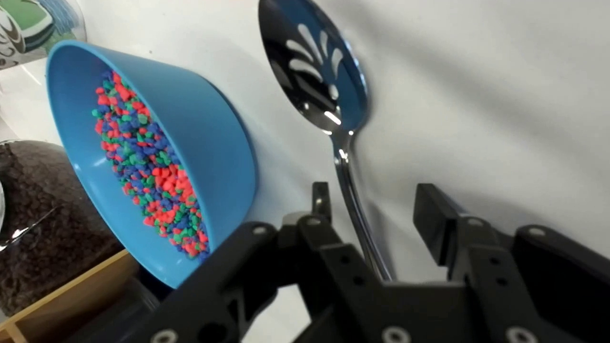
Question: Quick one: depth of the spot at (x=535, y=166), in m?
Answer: approx. 0.135 m

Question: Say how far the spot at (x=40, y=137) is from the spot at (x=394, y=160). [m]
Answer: approx. 0.610 m

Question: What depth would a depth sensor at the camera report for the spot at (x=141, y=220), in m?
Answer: approx. 0.294 m

